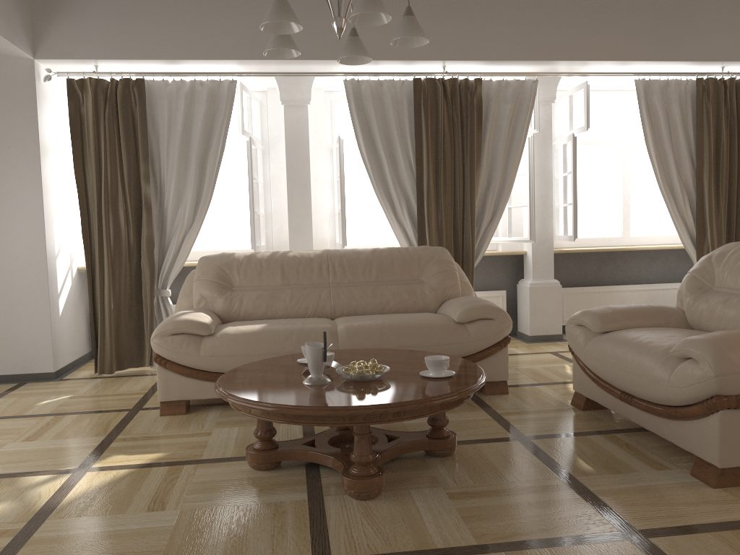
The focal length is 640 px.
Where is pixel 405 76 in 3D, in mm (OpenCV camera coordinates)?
(281, -1582, 5039)

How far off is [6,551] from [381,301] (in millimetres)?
2609

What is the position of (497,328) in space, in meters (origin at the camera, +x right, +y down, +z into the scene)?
(0.76, 0.30, 3.81)

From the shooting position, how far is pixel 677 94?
5324 millimetres

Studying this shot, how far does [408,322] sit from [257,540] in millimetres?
1918

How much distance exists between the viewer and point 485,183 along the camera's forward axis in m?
5.22

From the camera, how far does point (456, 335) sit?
12.4 ft

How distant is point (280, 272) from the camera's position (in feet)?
14.0

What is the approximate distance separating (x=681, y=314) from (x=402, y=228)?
2.30 m

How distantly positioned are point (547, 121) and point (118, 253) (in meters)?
3.71

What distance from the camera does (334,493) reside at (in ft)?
8.10

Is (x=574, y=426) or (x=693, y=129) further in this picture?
(x=693, y=129)

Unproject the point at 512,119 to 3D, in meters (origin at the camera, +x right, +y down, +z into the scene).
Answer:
(1.16, -1.29, 5.22)

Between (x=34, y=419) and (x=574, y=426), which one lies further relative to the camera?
(x=34, y=419)

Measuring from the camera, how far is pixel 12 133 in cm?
455

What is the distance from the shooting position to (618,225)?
248 inches

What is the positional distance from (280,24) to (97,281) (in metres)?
2.96

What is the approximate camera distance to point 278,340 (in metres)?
3.67

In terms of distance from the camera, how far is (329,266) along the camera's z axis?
4.33 metres

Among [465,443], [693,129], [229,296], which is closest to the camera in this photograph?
[465,443]

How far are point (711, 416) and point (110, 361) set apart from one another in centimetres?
401

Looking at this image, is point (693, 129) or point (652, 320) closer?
point (652, 320)

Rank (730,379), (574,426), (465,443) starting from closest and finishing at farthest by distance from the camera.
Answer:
(730,379), (465,443), (574,426)
